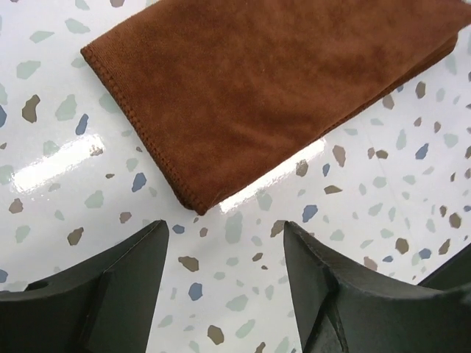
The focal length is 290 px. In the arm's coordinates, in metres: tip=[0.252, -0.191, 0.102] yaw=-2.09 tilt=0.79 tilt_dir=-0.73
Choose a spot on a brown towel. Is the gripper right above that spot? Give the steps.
Brown towel: pixel (226, 86)
Spot straight below the gripper: (207, 202)
Offset right in the picture ~ 0.013 m
Offset up in the picture ~ 0.089 m
Picture right, in the arm's axes = (cos(yaw), sin(yaw)) = (cos(-2.09), sin(-2.09)) = (-0.496, -0.868)
Picture up, in the arm's axes = (-sin(yaw), cos(yaw)) = (0.868, -0.496)
Move = offset right * picture right + offset up * picture up = 0.013 * (-0.496, -0.868) + 0.089 * (0.868, -0.496) = (0.071, -0.055) m
Target = tip + move = (0.252, -0.191) + (0.071, -0.055) = (0.323, -0.246) m
Distance to move = sqrt(0.071**2 + (-0.055)**2) = 0.090 m
Lined up (within 0.02 m)? 0.090 >= 0.02, so no
